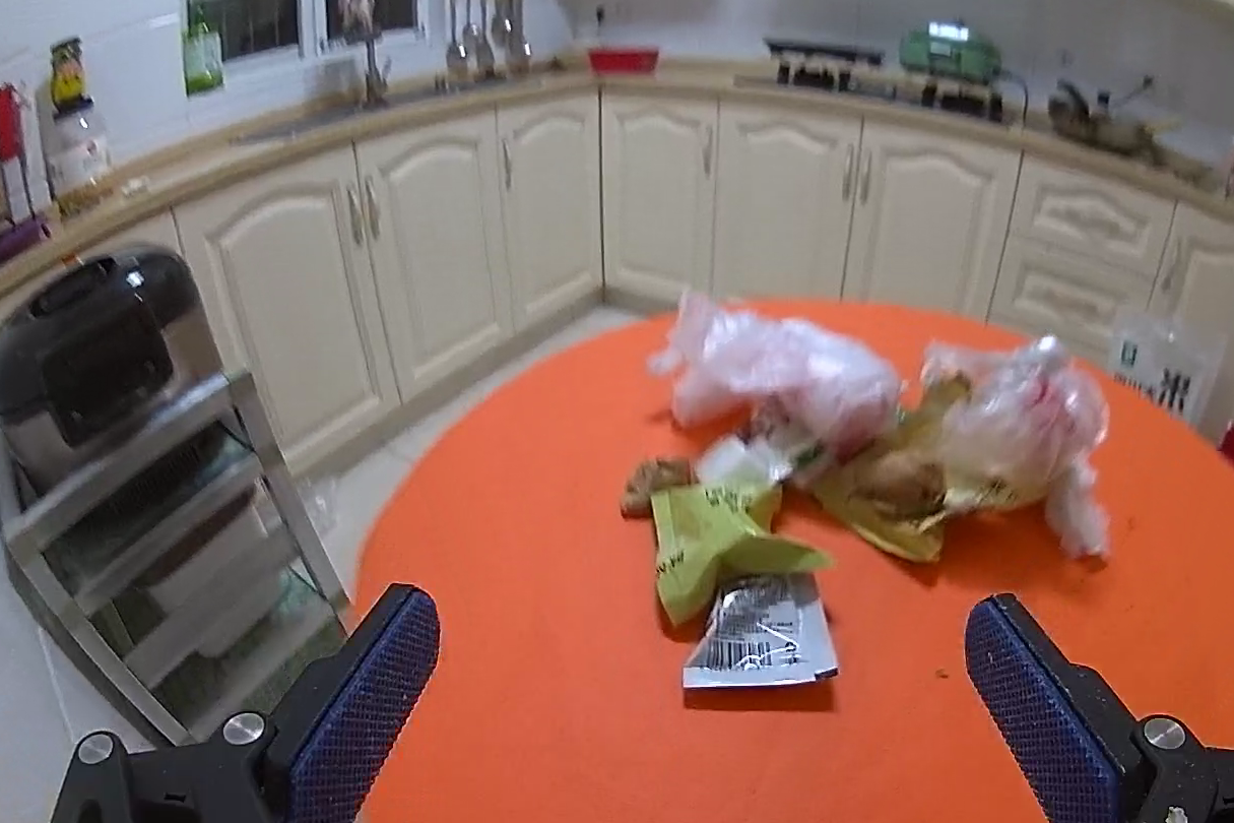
Prompt: Starting from the middle of the photo, should the arm slide right or left to touch the brown-gold wrapper at (x=898, y=497)?
Response: right

Prompt: Turning the picture 90 degrees anticlockwise into portrait, which half would hold the brown-gold wrapper at (x=898, y=497), the bottom or top?
Response: top

